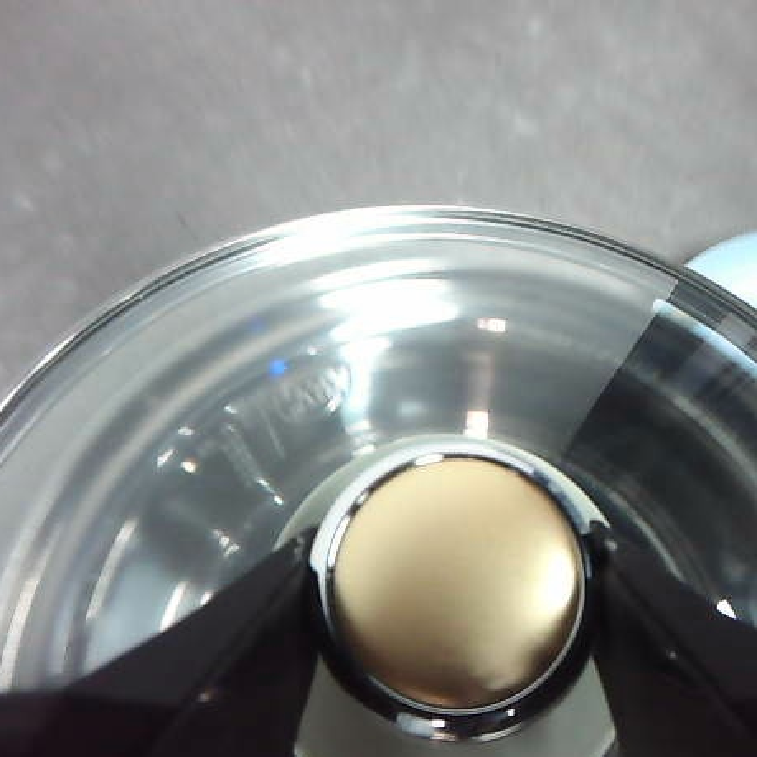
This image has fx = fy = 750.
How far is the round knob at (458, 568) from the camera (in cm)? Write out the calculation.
True span ≈ 3.5 cm
Opposite edges: (458, 459), (458, 709)
Span in pixels = 709 - 459 = 250 px
Depth = focal length * true span / span in pixels = 750 * 3.5 / 250 = 10.5 cm
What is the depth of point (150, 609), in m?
0.176
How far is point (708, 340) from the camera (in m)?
0.176
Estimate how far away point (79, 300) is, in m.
0.396
